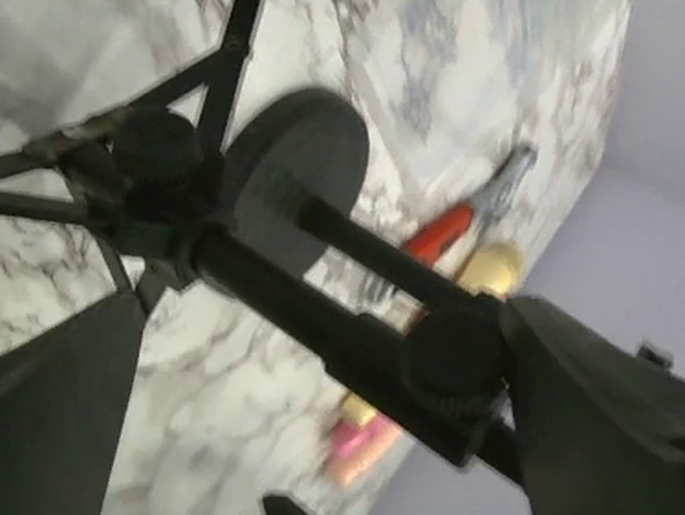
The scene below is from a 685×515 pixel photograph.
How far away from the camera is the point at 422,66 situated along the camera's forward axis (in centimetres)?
39.9

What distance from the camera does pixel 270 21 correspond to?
27.5cm

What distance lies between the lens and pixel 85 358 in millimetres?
117

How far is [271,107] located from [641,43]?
610 millimetres

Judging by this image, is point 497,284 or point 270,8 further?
point 497,284

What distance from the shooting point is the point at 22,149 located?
0.647 ft

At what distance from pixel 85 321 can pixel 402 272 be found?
0.20 metres

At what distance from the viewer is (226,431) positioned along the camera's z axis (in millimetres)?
442

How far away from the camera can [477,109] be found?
1.655 feet

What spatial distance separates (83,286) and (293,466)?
0.35m

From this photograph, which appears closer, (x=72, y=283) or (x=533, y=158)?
(x=72, y=283)

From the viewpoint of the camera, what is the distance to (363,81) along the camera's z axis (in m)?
0.36

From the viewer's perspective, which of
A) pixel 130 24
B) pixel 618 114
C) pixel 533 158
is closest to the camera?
pixel 130 24

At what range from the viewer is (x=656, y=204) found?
1014 millimetres

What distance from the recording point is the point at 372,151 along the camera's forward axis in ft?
1.33

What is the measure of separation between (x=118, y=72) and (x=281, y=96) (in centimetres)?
9.1

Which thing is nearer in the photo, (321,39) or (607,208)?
(321,39)

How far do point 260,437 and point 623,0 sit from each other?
532mm

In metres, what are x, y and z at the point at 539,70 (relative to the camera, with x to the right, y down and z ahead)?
(0.160, -0.152, 0.573)

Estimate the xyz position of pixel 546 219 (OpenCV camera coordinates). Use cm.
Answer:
(25.9, -4.9, 90.2)

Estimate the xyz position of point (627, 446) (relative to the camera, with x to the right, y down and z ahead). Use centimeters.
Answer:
(3.2, 2.1, 8.2)

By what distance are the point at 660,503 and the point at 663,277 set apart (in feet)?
3.25

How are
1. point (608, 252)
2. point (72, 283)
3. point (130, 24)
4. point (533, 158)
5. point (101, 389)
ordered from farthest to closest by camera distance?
point (608, 252) > point (533, 158) > point (72, 283) > point (130, 24) > point (101, 389)
